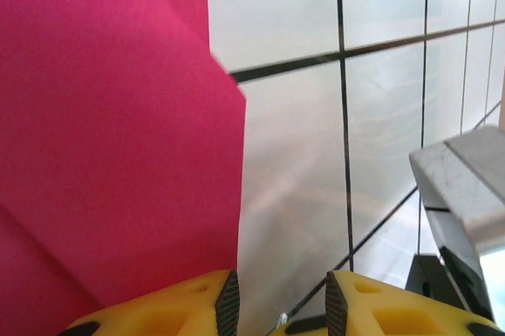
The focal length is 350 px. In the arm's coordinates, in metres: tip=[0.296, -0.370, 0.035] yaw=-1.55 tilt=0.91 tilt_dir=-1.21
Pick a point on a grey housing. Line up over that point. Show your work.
Grey housing: pixel (488, 211)
Spot straight below the gripper: (226, 260)
Gap right in the image ≈ 0.008 m
Gap up in the image ≈ 0.028 m
Image right, in the arm's axes = (cos(yaw), sin(yaw)) = (cos(-1.55), sin(-1.55)) = (0.021, -1.000)
Image up, in the arm's axes = (-sin(yaw), cos(yaw)) = (1.000, 0.021)
Move = gap right * image right + gap up * image up = 0.008 * (0.021, -1.000) + 0.028 * (1.000, 0.021) = (0.028, -0.007) m
Target = tip + move = (0.296, -0.370) + (0.028, -0.007) = (0.324, -0.377) m
Length of the move = sqrt(0.028^2 + (-0.007)^2) = 0.029 m
Lined up before moving (within 0.02 m)? 0.029 >= 0.02, so no
